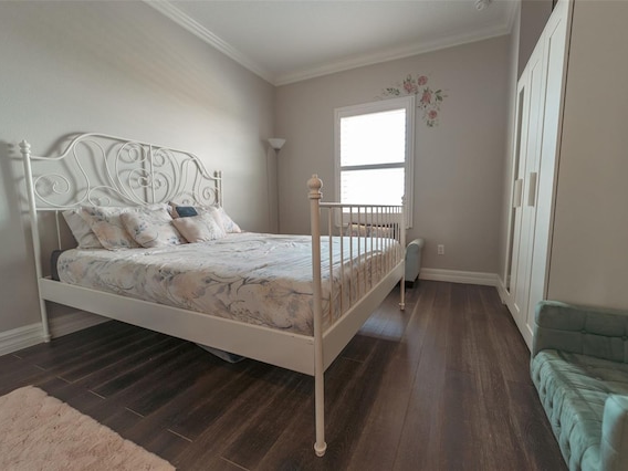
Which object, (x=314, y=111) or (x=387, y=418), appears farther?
(x=314, y=111)

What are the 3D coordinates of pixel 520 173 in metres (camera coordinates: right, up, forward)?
(1.61, 0.49, 2.03)

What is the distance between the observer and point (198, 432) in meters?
1.17

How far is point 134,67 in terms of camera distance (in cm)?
244

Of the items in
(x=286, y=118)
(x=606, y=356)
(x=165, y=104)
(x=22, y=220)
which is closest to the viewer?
(x=606, y=356)

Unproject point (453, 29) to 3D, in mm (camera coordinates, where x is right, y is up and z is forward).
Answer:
(1485, 2178, 2784)

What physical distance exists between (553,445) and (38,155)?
3262mm

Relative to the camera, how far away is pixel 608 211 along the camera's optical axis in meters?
1.15

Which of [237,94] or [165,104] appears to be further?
[237,94]

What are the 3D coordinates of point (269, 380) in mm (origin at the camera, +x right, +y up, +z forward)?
(-237, -791, 1497)

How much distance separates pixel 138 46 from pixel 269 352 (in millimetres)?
2843

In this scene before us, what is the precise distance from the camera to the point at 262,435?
114 centimetres

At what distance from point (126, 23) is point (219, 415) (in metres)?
3.02

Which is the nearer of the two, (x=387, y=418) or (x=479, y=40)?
(x=387, y=418)

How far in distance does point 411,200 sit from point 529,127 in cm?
155

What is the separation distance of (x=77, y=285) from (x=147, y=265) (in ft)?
2.35

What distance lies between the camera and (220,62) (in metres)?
3.21

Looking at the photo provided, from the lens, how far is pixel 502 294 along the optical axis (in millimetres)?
2476

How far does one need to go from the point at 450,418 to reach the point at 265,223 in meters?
3.28

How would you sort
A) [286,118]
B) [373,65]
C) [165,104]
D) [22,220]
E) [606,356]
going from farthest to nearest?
[286,118] > [373,65] > [165,104] > [22,220] > [606,356]

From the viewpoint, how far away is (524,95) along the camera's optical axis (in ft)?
6.57

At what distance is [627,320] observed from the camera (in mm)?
1078

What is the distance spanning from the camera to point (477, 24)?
106 inches
